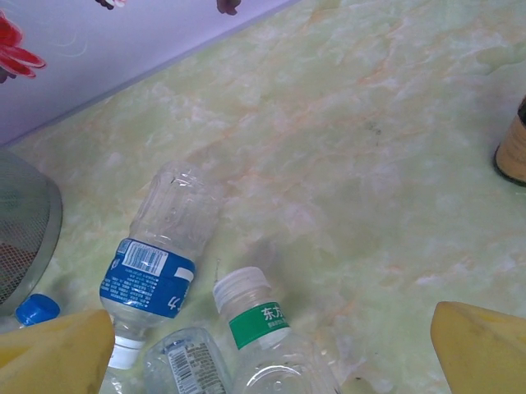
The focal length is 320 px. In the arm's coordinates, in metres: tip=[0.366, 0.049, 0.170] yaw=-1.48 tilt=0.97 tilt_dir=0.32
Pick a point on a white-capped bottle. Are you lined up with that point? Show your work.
White-capped bottle: at (256, 315)
Going straight down, the gripper lands at: (342, 350)
Error right in the picture ≈ -0.046 m
Error up in the picture ≈ 0.019 m
Picture right, in the arm's axes = (cos(yaw), sin(yaw)) = (cos(-1.48), sin(-1.48)) = (0.091, -0.996)
Picture up, in the arm's axes = (-sin(yaw), cos(yaw)) = (0.996, 0.091)
Move = error right · picture right + error up · picture up = -0.046 · (0.091, -0.996) + 0.019 · (0.996, 0.091) = (0.015, 0.048) m
Goal = tip + move = (0.366, 0.049) + (0.015, 0.048) = (0.381, 0.097) m
Distance to move = √(0.015² + 0.048²) = 0.050 m
Lined up (within 0.02 m)? 0.050 ≥ 0.02, so no
